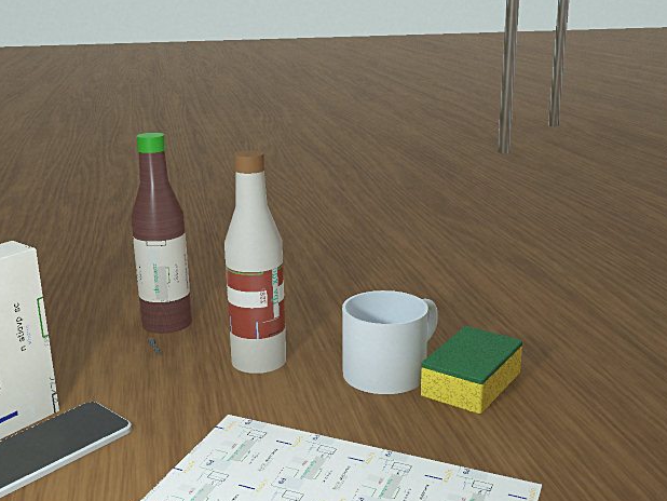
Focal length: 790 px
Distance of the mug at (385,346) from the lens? about 77.5 cm
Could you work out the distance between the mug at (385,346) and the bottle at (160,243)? about 29.5 cm
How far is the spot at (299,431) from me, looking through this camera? about 73.1 cm
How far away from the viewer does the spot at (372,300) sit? about 84.9 cm
